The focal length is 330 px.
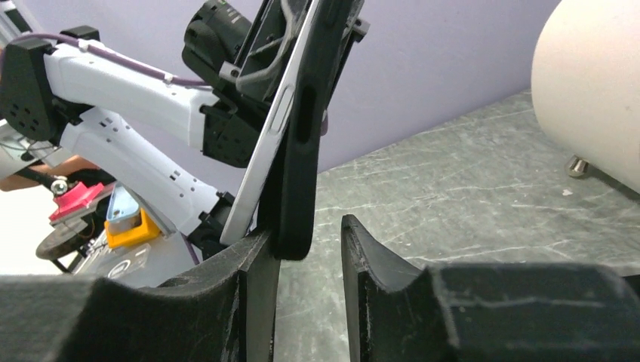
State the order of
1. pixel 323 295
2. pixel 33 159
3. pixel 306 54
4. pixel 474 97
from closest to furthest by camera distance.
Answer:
pixel 306 54, pixel 323 295, pixel 474 97, pixel 33 159

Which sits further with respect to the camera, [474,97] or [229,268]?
[474,97]

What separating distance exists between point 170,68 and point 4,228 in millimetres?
2314

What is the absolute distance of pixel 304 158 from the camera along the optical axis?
11.8cm

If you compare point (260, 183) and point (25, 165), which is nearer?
point (260, 183)

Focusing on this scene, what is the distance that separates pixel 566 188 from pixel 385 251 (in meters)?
0.466

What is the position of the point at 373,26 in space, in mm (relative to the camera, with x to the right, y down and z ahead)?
(94, -299, 636)

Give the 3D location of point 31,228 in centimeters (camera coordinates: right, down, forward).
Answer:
(-195.5, 32.2, 214.8)

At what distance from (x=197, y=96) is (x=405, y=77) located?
19.02 inches

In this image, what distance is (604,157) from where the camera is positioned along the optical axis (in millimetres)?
336

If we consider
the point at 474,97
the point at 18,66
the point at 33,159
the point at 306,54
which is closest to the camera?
the point at 306,54

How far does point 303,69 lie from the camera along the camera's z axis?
114 millimetres

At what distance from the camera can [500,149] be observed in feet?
1.868

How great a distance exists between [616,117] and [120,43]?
29.55 inches

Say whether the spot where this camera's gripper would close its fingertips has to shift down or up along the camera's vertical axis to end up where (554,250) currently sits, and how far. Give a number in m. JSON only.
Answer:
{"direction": "down", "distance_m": 0.064}

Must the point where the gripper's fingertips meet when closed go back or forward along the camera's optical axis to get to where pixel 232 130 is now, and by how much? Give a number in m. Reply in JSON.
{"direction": "forward", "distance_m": 0.181}

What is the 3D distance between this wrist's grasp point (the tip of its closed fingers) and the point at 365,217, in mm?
420

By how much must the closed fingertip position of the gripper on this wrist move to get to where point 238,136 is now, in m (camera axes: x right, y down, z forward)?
(-0.083, -0.063, 0.183)

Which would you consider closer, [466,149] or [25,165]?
[466,149]

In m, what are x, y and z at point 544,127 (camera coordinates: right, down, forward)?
(0.290, -0.070, 0.431)

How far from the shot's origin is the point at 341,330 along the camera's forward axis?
15.71 inches

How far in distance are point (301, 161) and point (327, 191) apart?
0.564 m

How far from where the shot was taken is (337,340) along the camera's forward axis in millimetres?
391

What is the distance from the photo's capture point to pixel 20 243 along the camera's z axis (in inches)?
81.75

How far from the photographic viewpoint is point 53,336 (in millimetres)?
30

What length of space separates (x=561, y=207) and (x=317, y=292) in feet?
1.131

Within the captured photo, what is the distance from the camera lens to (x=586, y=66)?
0.320 meters
